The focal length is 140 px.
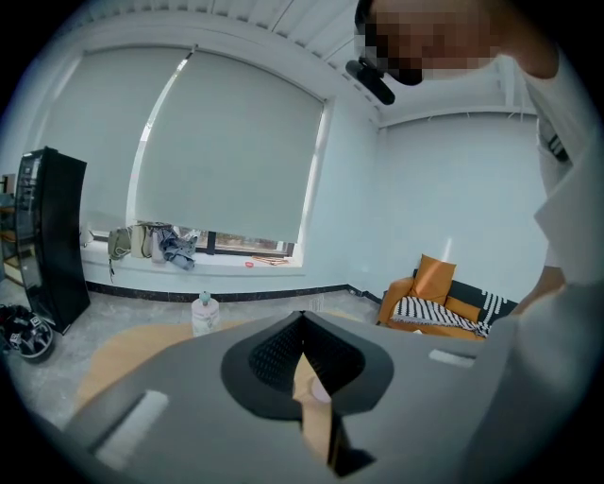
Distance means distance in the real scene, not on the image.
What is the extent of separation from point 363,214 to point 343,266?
812mm

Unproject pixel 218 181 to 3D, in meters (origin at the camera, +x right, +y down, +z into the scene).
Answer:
(-0.752, -0.547, 1.124)

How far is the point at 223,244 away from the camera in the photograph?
142.9 centimetres

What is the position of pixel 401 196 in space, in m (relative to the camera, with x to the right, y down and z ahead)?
(1.361, -0.614, 1.648)

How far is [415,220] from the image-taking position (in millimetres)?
1496

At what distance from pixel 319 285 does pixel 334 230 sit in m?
0.727

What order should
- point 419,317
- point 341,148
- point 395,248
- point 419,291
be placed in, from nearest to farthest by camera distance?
point 419,317 → point 419,291 → point 341,148 → point 395,248

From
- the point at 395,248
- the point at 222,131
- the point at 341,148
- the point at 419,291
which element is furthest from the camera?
the point at 395,248

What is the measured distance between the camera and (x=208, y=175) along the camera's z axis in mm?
1067

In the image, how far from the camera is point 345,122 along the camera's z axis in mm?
1475

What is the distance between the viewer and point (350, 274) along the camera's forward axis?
2.060 meters

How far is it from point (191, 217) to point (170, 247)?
0.345 m

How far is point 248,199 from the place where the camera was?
1.299 metres

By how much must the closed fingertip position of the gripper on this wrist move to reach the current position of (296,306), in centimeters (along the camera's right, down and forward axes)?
(-5.7, 64.7, 132.3)

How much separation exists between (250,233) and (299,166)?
904 mm

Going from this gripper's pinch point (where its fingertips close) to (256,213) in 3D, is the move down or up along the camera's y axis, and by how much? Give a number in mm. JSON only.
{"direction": "up", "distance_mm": 334}

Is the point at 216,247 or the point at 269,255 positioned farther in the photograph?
the point at 269,255

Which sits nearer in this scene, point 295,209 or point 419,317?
point 419,317

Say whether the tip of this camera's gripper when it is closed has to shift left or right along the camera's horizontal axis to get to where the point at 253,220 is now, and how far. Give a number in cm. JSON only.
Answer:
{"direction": "left", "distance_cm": 48.7}

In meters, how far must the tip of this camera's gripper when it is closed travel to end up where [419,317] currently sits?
1.292

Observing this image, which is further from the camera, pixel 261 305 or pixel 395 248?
pixel 395 248

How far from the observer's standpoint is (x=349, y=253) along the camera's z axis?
6.400ft

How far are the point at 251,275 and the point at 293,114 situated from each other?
70.94 inches

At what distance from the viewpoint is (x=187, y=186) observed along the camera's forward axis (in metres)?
1.000

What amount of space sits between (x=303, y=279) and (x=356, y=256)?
0.923 m

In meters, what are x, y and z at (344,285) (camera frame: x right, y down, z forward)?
(0.664, 0.669, 2.063)

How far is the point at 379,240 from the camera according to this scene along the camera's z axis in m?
1.868
